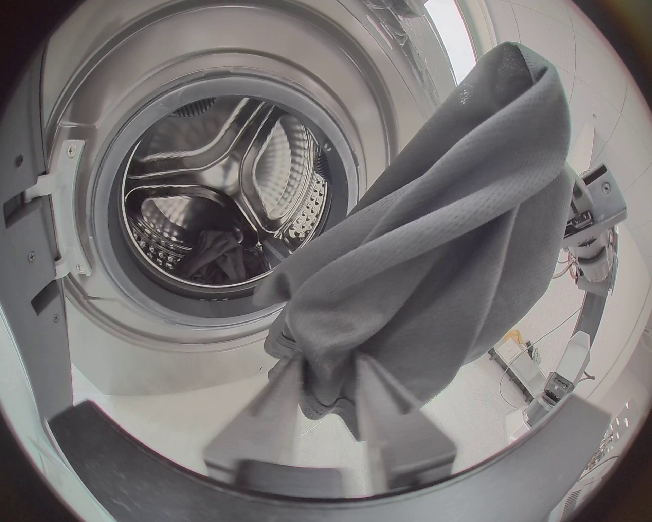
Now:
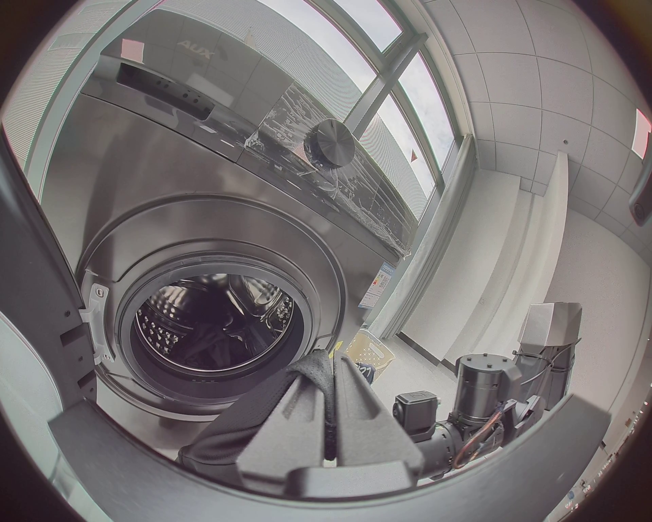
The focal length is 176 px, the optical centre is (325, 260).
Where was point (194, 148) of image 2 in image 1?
out of view
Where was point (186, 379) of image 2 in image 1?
[192, 298]
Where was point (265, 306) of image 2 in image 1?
[280, 220]
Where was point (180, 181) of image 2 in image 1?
out of view
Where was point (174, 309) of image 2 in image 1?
[175, 226]
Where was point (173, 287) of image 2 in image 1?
[172, 198]
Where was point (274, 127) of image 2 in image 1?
out of view
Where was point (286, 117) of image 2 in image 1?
out of view
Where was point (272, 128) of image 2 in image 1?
out of view
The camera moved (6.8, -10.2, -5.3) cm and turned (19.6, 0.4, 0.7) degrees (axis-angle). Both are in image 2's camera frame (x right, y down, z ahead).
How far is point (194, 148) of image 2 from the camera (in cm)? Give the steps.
In image 1: out of view, so can't triangulate
Depth: about 12.3 cm
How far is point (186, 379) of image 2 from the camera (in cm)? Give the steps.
In image 1: (192, 298)
Lens distortion: too large to triangulate
Depth: about 25.7 cm
